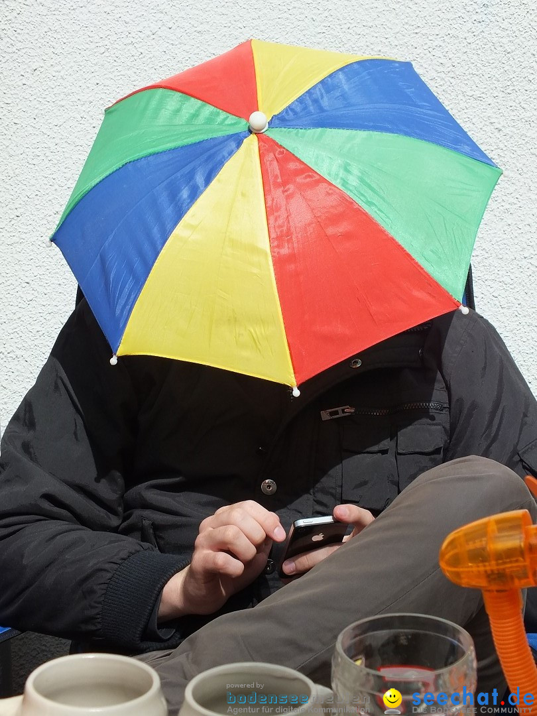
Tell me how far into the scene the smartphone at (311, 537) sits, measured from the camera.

Around 1.33 m.

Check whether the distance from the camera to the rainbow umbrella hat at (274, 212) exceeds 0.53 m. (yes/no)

yes

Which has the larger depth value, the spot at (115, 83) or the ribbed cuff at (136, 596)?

The spot at (115, 83) is more distant.

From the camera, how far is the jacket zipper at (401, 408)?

Depth: 1.44 m.

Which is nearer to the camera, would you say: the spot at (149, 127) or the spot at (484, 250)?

Looks like the spot at (149, 127).

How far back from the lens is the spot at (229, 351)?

About 1.25 m from the camera.

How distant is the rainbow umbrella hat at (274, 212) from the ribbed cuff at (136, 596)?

Estimated: 0.43 m.

